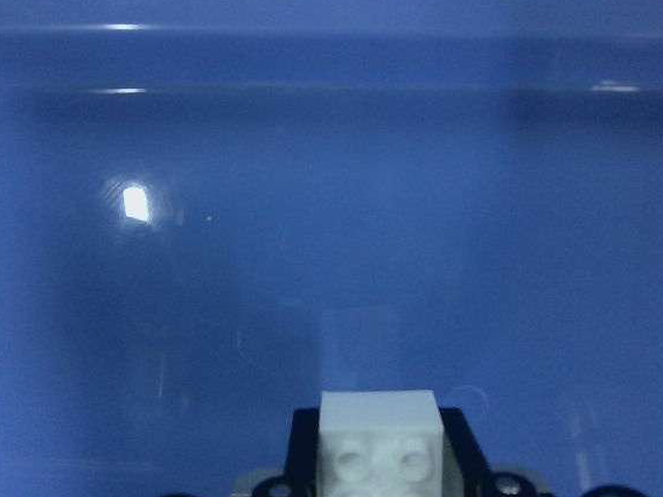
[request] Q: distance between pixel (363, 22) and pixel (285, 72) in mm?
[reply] 35 mm
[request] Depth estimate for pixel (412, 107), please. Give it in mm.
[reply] 172 mm
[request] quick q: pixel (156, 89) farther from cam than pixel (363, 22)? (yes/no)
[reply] Yes
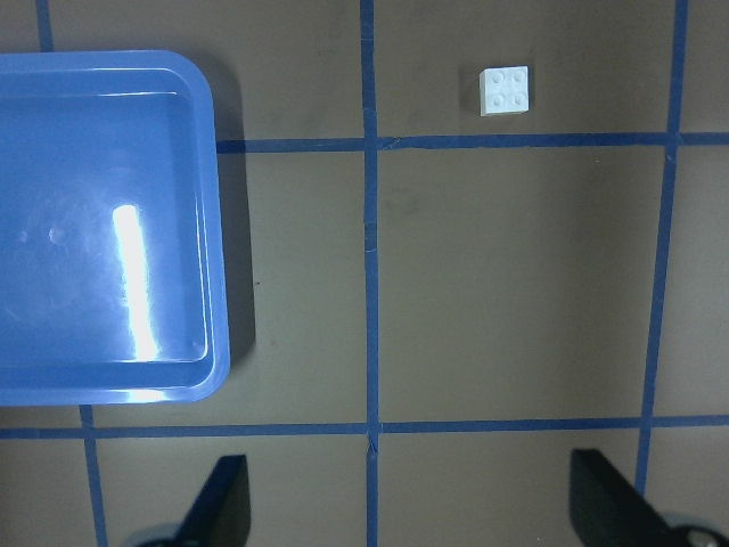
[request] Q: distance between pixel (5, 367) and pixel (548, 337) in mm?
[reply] 459 mm
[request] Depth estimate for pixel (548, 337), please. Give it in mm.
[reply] 447 mm
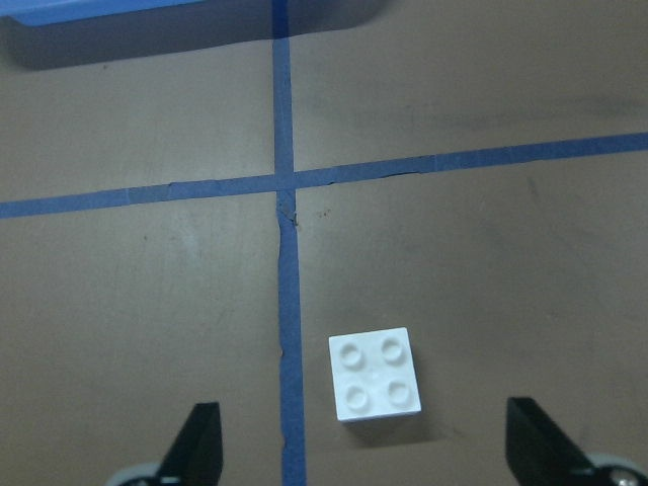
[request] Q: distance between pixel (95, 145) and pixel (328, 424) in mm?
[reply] 198 mm
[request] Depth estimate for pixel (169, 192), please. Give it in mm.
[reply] 248 mm
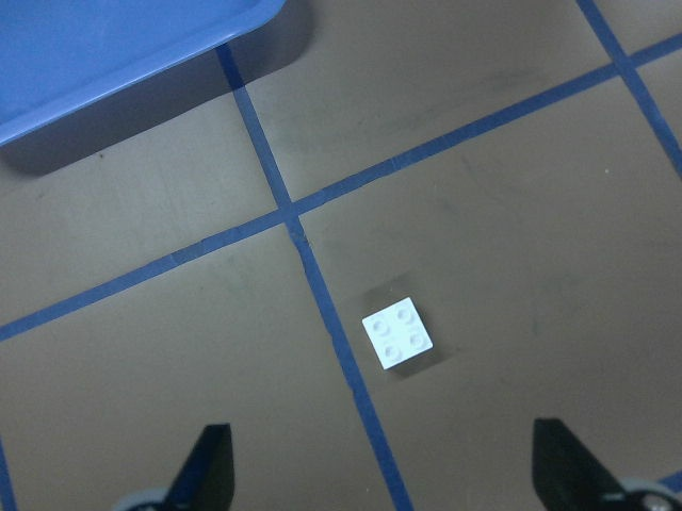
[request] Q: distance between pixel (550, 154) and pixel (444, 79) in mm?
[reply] 85 mm
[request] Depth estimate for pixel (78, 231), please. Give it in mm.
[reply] 347 mm
